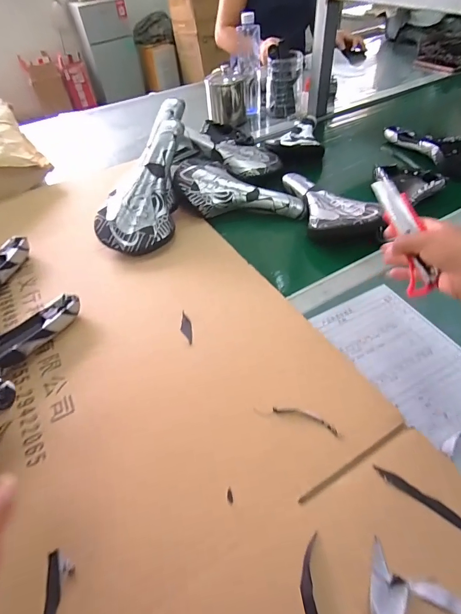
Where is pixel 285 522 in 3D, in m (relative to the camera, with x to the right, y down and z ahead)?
(0.051, 0.201, 0.323)

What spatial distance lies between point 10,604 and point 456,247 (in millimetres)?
507

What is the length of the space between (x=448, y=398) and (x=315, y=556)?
0.238 m

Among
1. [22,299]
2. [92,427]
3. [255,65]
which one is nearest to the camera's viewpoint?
[92,427]

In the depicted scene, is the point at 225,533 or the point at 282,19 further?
the point at 282,19

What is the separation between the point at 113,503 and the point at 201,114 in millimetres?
1067

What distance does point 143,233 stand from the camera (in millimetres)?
591

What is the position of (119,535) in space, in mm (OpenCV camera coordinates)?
(-103, 213, 321)

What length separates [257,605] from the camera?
283 millimetres

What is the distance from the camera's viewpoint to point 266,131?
1061 mm

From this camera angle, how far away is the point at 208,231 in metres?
0.633

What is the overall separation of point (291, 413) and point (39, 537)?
0.888ft

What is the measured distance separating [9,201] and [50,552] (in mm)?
697

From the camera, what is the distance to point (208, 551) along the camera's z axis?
31.0 centimetres

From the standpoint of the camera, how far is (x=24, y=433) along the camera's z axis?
394 mm

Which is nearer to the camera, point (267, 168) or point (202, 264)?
point (202, 264)

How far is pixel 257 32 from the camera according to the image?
908mm

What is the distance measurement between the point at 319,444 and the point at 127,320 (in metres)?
0.304

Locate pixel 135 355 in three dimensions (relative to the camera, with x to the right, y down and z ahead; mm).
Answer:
(-127, 64, 460)

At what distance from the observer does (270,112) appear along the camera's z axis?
101.3 cm

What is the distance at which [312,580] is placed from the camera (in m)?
0.287

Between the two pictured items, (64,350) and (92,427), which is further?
(64,350)

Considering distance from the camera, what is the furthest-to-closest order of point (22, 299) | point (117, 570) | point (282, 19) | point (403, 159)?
point (282, 19) > point (403, 159) > point (22, 299) > point (117, 570)
